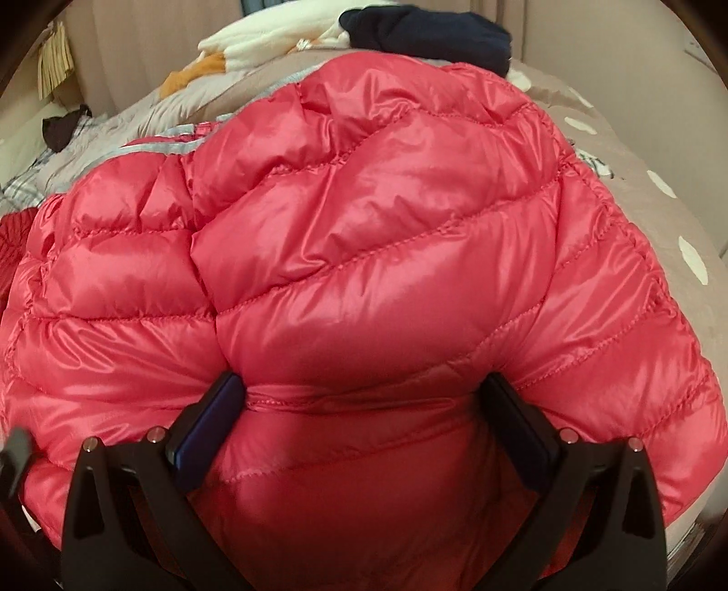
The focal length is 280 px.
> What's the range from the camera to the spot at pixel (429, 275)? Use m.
Estimated at 0.080 meters.
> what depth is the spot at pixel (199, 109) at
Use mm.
Estimated at 321 millimeters.
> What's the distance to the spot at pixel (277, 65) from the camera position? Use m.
0.305 meters, roughly.
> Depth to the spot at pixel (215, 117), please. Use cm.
The camera is 33.5 centimeters from the spot at pixel (215, 117).
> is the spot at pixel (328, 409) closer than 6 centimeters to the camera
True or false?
False.
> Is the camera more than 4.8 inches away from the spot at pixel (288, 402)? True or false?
False.
